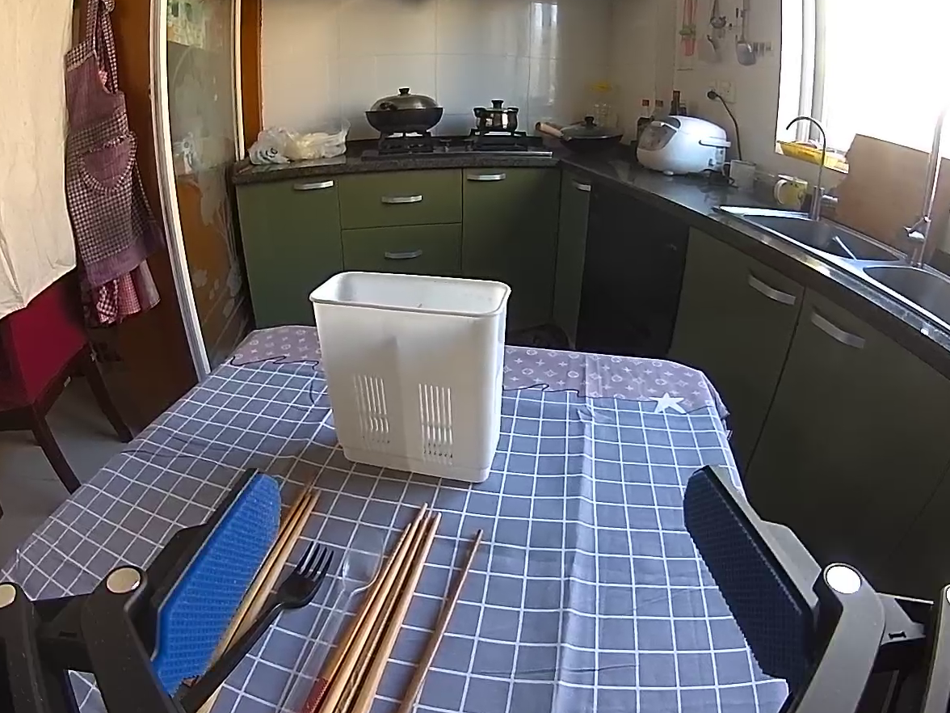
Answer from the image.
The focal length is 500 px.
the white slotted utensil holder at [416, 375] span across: 14 cm
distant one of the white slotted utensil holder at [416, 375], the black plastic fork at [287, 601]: the white slotted utensil holder
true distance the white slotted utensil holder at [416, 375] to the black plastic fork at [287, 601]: 19 cm
